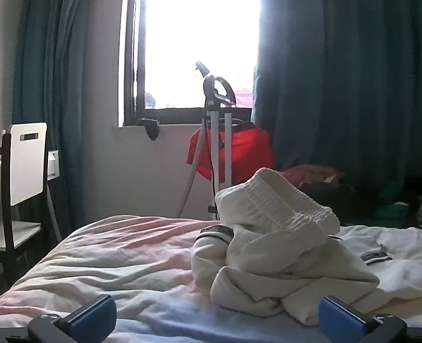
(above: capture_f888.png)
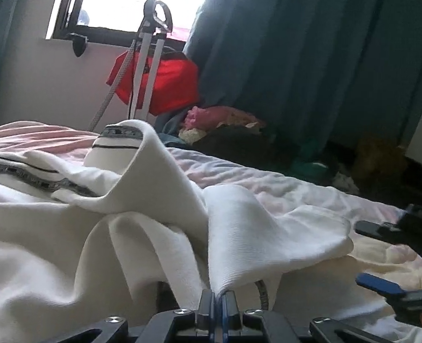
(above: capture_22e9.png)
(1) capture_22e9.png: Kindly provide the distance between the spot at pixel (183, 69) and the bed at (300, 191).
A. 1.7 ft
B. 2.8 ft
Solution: B
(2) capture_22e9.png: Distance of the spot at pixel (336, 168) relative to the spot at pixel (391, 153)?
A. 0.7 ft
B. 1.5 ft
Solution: B
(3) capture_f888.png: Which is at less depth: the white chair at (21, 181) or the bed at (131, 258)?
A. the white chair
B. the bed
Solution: B
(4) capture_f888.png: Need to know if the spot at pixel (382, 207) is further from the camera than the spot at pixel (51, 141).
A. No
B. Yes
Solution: A
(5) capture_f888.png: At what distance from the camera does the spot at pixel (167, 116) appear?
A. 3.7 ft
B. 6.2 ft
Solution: B
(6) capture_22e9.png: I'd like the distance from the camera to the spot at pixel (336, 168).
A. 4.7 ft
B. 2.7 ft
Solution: A
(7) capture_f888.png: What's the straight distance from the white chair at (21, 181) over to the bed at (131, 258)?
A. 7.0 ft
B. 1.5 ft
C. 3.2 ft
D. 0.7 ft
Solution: C
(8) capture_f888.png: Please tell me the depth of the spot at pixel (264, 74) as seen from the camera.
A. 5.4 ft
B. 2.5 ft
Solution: A
